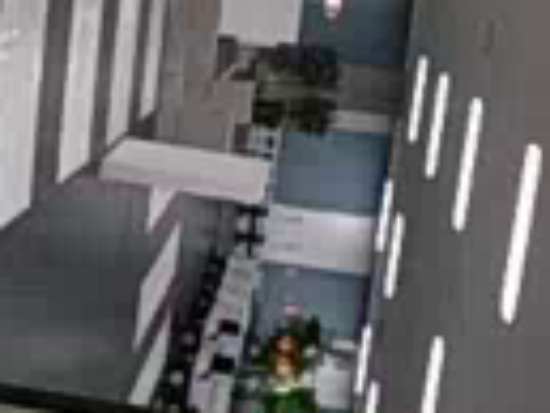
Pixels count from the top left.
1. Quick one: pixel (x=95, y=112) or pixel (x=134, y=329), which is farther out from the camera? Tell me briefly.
I'd go with pixel (x=134, y=329).
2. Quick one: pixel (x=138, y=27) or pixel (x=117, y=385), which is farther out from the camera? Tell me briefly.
I'd go with pixel (x=117, y=385).
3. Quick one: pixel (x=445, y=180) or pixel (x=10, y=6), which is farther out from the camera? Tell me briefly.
I'd go with pixel (x=445, y=180).
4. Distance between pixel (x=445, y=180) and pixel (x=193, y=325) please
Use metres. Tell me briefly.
The distance is about 3.27 meters.
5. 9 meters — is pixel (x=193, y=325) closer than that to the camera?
No
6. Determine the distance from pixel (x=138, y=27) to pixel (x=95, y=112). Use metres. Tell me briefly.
My estimate is 0.96 meters.
